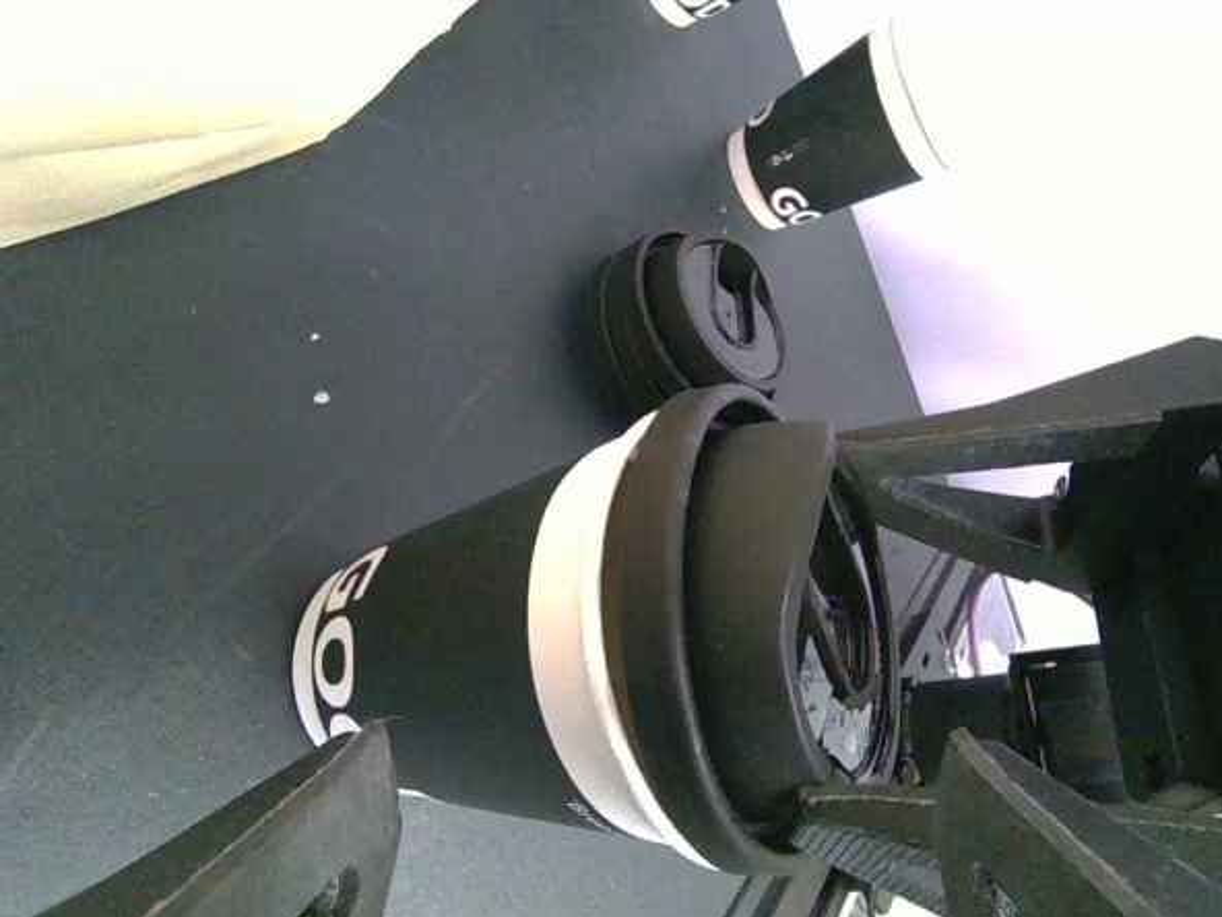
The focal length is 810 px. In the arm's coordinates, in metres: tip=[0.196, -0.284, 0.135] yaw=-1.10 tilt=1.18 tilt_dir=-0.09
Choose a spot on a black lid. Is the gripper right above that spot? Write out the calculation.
Black lid: pixel (754, 622)
Where the gripper would land: (181, 822)
Gap right in the picture ≈ 0.015 m
Gap up in the picture ≈ 0.024 m
Picture right, in the arm's axes = (cos(yaw), sin(yaw)) = (cos(-1.10), sin(-1.10)) = (0.454, -0.891)
Picture up, in the arm's axes = (-sin(yaw), cos(yaw)) = (0.891, 0.454)
Move = gap right · picture right + gap up · picture up = 0.015 · (0.454, -0.891) + 0.024 · (0.891, 0.454) = (0.028, -0.002) m
Goal = tip + move = (0.196, -0.284) + (0.028, -0.002) = (0.224, -0.286) m
Length of the move = √(0.028² + (-0.002)²) = 0.028 m
Lined up (within 0.02 m)? 0.028 ≥ 0.02, so no
